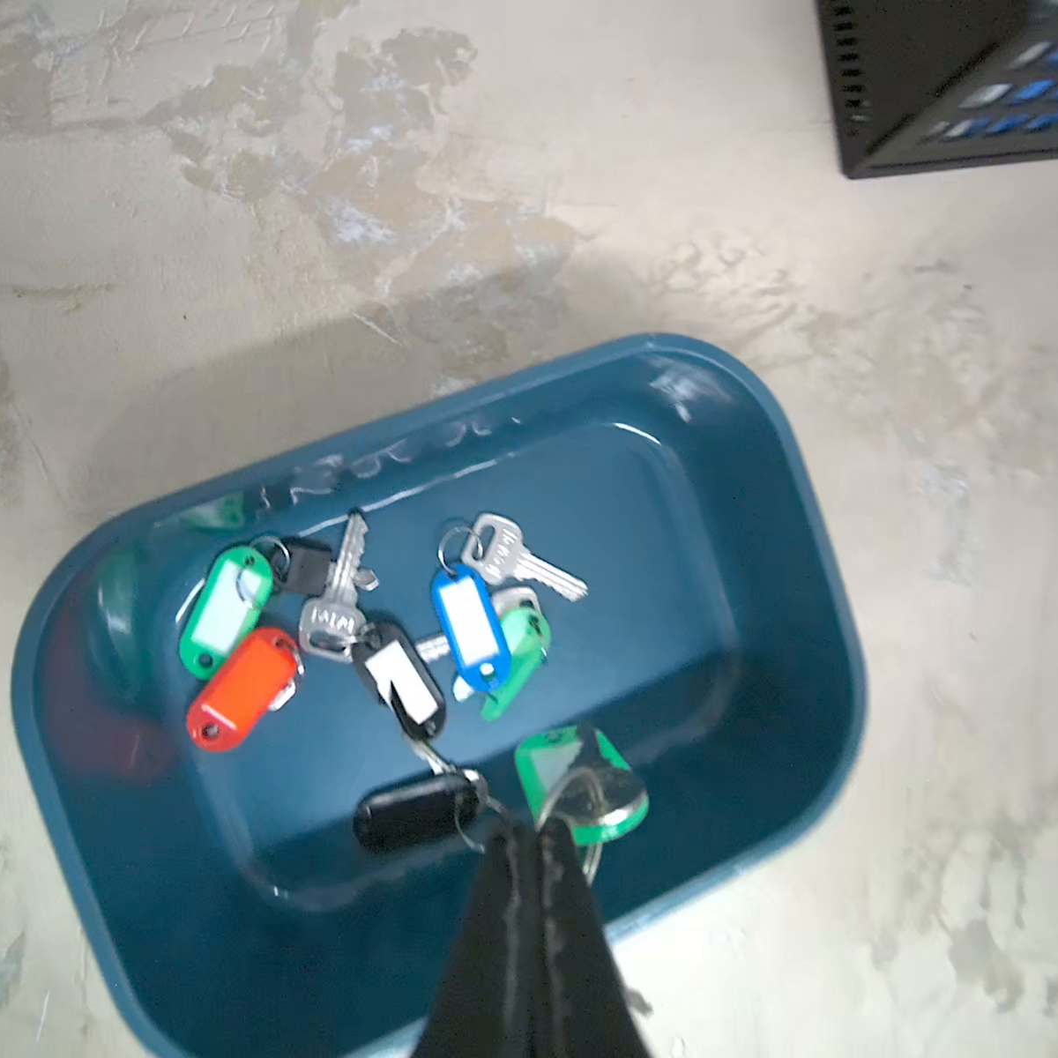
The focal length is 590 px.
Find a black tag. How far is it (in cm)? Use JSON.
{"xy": [395, 674], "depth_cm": 22.7}
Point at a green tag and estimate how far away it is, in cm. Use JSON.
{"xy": [242, 575], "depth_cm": 21.7}
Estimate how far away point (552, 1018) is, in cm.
5.9
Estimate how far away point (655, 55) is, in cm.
25.3
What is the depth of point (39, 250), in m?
0.214
